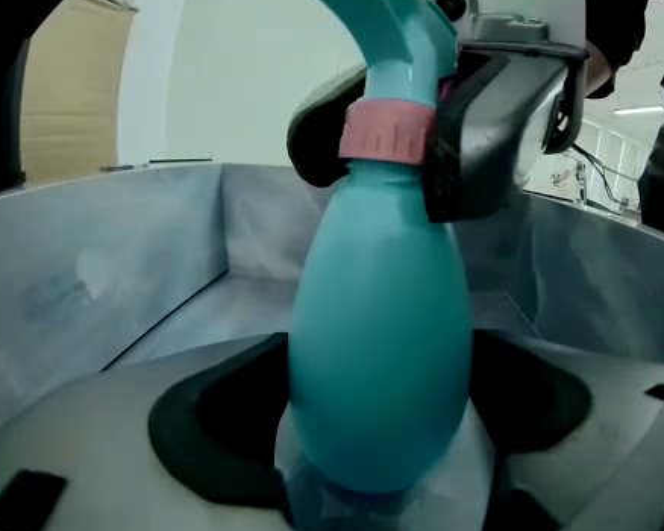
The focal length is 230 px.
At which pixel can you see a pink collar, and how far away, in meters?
[385, 131], 0.047 meters

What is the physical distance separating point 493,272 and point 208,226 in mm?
324

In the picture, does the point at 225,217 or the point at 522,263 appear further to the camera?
the point at 225,217

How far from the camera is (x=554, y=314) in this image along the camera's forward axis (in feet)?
0.485

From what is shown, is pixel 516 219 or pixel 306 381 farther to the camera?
pixel 516 219

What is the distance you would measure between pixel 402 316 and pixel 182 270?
228mm

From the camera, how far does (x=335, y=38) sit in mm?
864

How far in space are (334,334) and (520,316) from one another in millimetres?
240

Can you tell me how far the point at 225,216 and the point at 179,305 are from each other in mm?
109

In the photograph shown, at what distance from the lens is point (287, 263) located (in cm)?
26.9

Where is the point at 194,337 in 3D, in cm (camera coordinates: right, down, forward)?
(-11.6, 6.3, 18.7)

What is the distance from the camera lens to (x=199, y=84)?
484mm

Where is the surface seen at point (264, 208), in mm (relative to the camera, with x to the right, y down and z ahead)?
(-75, -60, 246)

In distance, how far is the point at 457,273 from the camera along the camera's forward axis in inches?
2.35

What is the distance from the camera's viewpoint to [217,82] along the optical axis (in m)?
0.539

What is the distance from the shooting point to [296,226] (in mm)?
248

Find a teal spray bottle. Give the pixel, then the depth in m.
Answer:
(379, 334), 0.057 m

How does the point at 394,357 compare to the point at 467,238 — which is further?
the point at 467,238

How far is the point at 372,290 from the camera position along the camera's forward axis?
56 mm
